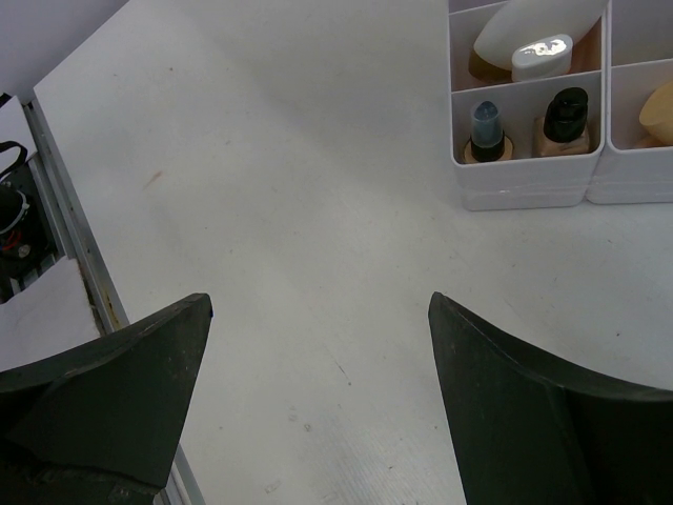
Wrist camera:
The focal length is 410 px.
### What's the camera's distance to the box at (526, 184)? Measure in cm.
Approximately 29.7 cm

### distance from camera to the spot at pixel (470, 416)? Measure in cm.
Approximately 10.7 cm

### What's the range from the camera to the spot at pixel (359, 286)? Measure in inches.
Approximately 14.1 in

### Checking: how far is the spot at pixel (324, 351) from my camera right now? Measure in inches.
Approximately 13.7 in

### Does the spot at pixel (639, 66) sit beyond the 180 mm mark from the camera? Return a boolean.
True

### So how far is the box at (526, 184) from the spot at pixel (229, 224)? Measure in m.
Approximately 0.287 m

